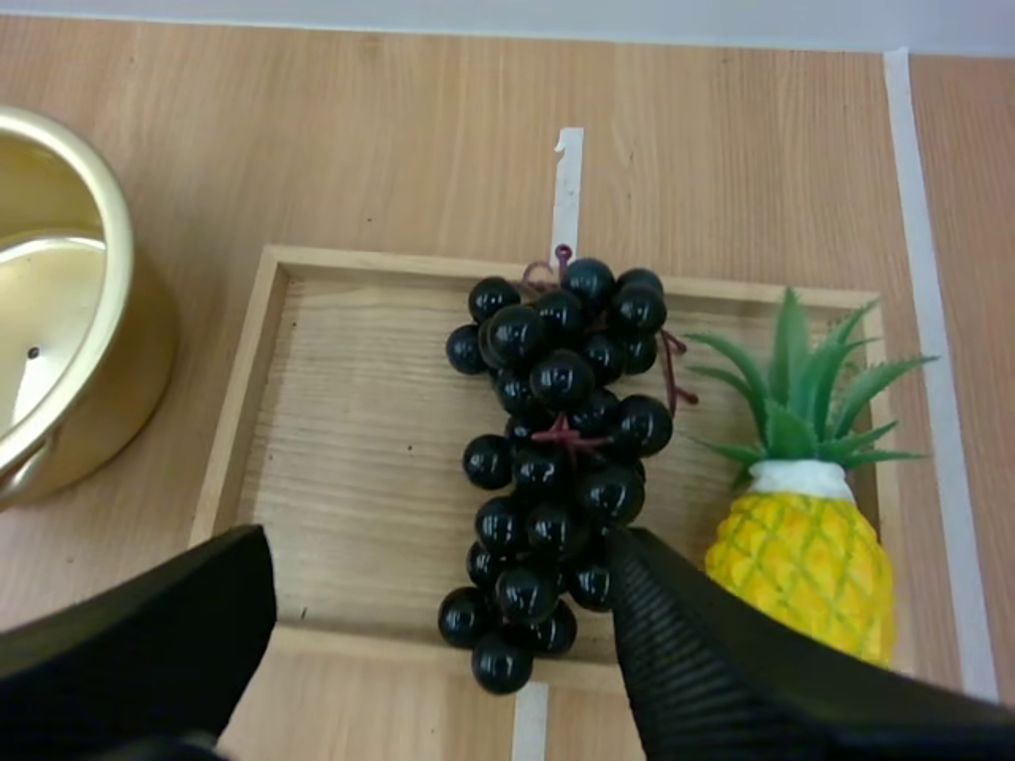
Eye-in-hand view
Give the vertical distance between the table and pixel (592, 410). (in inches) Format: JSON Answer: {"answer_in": 2.1}
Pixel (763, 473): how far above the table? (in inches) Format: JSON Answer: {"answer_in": 2.0}
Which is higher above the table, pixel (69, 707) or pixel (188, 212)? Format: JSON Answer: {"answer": "pixel (69, 707)"}
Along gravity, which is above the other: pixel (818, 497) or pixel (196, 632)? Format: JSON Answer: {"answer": "pixel (196, 632)"}
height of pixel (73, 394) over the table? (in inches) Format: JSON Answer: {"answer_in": 2.8}
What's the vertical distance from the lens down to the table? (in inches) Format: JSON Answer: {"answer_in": 10.1}
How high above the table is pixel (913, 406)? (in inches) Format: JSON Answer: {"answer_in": 0.0}
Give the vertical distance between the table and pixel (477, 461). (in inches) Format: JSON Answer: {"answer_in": 1.3}
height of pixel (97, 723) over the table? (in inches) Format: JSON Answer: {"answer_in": 7.1}
